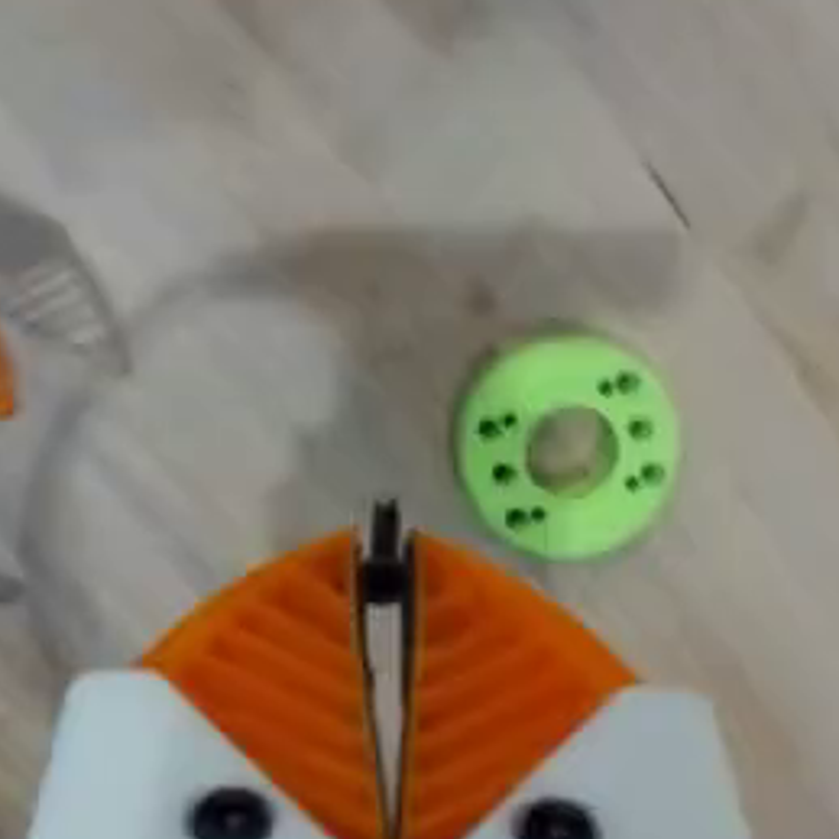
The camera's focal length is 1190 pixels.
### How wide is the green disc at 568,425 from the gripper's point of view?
about 8.8 cm

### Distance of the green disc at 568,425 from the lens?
about 48.3 cm

